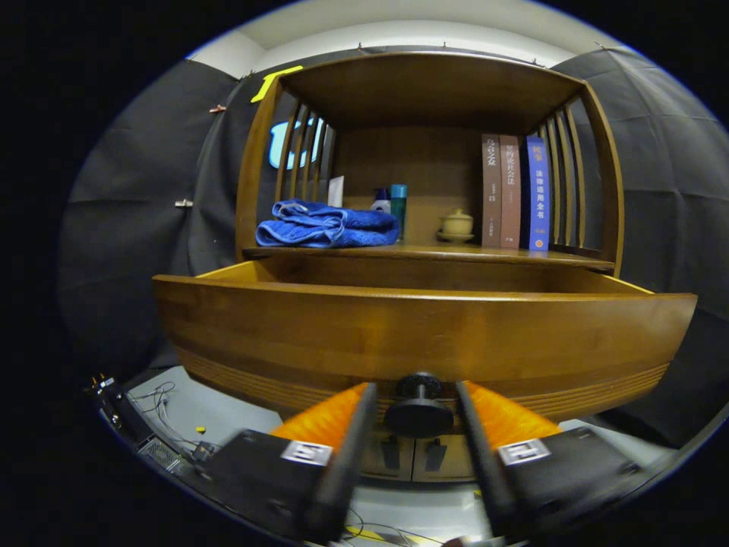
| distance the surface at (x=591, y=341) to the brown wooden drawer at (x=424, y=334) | 12.1 centimeters |
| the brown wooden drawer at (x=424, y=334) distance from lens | 13.8 centimeters |
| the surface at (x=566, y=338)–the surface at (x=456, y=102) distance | 55.9 centimeters |
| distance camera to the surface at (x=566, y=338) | 11.6 centimeters |
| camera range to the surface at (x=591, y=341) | 11.1 centimeters |
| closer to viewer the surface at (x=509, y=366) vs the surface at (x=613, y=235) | the surface at (x=509, y=366) |
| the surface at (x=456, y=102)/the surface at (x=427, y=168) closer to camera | the surface at (x=456, y=102) |
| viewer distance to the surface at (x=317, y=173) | 54.3 centimeters |
